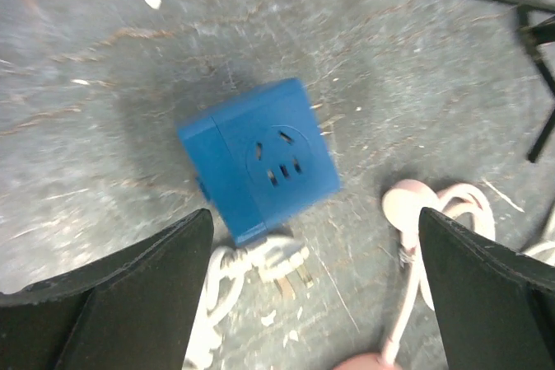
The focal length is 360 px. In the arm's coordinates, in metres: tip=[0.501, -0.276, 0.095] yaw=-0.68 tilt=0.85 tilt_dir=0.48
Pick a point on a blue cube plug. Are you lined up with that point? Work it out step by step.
Blue cube plug: at (254, 143)
Where the gripper would land if it went straight down: (295, 207)
Offset right in the picture ≈ -0.020 m
Offset up in the picture ≈ 0.031 m
Picture right, in the arm's axes = (cos(yaw), sin(yaw)) = (cos(-0.68), sin(-0.68)) = (0.778, -0.629)
Picture up, in the arm's axes = (-sin(yaw), cos(yaw)) = (0.629, 0.778)
Move = offset right × picture right + offset up × picture up = -0.020 × (0.778, -0.629) + 0.031 × (0.629, 0.778) = (0.004, 0.037) m
Goal = tip + move = (0.501, -0.276) + (0.004, 0.037) = (0.505, -0.239) m
Distance to move = √(0.004² + 0.037²) = 0.037 m
Lined up (within 0.02 m)? 0.037 ≥ 0.02, so no
